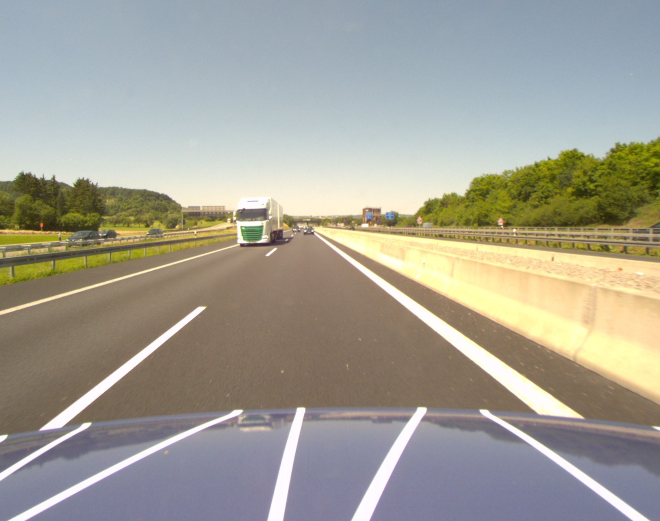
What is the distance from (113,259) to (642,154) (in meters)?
69.0

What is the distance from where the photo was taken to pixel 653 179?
47.9 m

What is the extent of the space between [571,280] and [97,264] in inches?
707

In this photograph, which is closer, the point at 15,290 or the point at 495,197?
the point at 15,290

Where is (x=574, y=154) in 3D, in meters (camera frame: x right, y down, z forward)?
(43.15, -19.15, 66.36)

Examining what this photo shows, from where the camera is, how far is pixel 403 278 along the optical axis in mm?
10377

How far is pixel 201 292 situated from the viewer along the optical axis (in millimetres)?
9056

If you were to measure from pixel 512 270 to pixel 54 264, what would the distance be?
602 inches

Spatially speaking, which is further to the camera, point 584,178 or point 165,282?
point 584,178

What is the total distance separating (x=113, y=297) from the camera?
28.3 feet

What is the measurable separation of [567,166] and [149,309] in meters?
75.0

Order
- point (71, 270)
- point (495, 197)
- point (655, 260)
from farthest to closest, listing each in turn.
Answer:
point (495, 197) → point (655, 260) → point (71, 270)

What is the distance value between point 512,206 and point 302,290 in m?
74.0

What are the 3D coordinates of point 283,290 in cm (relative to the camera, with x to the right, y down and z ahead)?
(-129, 75, 938)

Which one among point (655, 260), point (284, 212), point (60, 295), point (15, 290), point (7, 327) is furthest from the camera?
point (284, 212)

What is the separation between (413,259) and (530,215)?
64451mm

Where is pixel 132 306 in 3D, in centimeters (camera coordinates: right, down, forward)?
(-437, 101, 761)

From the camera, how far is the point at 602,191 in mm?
53480

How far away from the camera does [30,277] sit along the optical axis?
12327 millimetres

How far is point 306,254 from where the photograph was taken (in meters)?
20.2

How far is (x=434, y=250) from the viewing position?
13451 mm

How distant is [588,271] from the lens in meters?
7.42

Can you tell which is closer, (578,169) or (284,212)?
(284,212)
